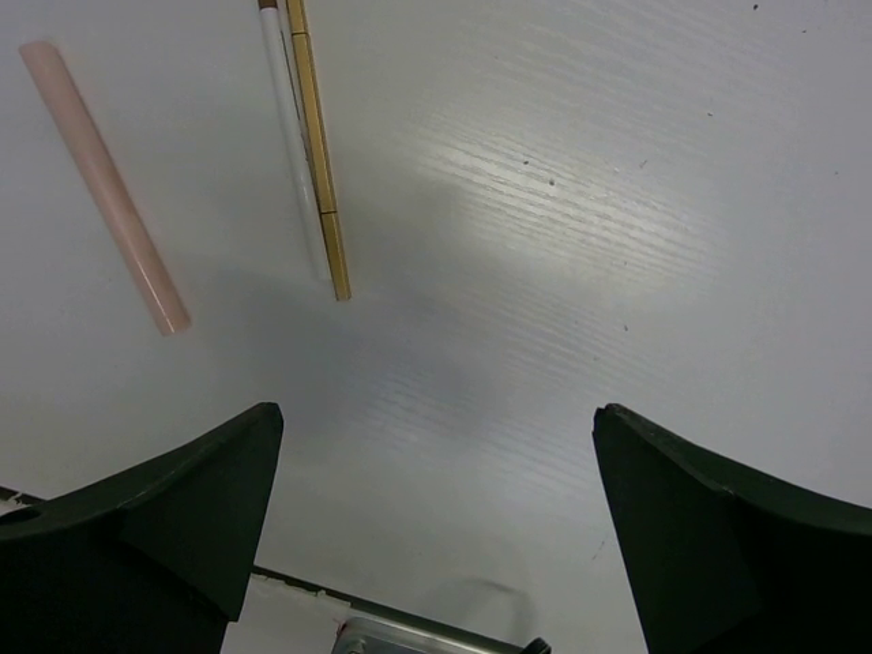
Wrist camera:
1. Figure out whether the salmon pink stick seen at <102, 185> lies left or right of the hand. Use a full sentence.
The side of the gripper that the salmon pink stick seen at <102, 185> is on is the left.
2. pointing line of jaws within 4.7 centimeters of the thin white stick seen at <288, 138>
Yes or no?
no
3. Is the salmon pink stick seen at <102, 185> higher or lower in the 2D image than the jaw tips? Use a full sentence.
In the 2D image, the salmon pink stick seen at <102, 185> appears higher than the jaw tips.
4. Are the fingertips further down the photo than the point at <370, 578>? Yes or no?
No.
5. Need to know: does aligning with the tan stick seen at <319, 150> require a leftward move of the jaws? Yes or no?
yes
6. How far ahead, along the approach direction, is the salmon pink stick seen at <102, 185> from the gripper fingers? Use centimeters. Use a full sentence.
To be level with the salmon pink stick seen at <102, 185>, the gripper must still advance 12.4 centimeters.
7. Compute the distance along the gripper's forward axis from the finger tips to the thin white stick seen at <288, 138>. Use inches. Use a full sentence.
The fingertips would draw level with the thin white stick seen at <288, 138> after a forward move of 5.3 inches.
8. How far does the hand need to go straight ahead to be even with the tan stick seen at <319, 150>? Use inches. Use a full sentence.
Depth-wise, along the approach, the tan stick seen at <319, 150> lies in front of the fingers by 5.0 inches.
